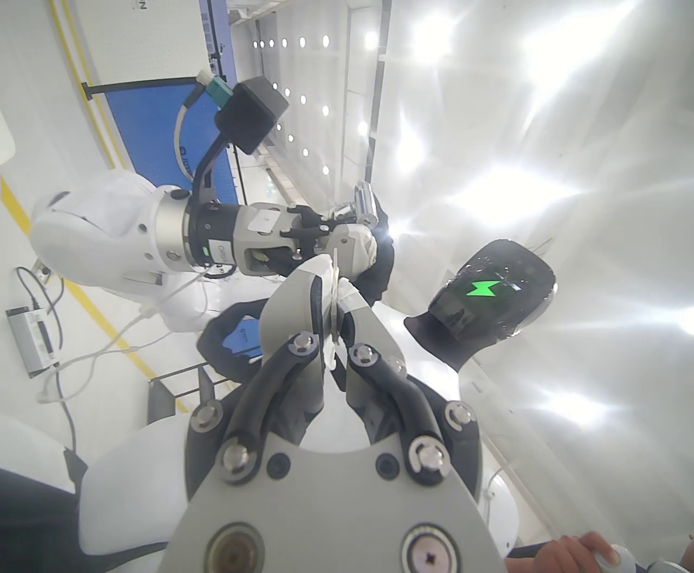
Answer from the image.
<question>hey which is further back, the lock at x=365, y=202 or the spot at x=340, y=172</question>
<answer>the spot at x=340, y=172</answer>
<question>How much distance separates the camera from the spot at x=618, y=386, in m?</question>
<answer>3.131m</answer>
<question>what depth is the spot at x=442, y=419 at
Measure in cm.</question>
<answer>7.2cm</answer>
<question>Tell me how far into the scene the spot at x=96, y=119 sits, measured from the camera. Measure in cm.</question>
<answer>202.8cm</answer>
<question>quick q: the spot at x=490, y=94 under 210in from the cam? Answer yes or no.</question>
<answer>yes</answer>
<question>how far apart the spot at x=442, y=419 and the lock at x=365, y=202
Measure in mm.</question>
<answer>191mm</answer>
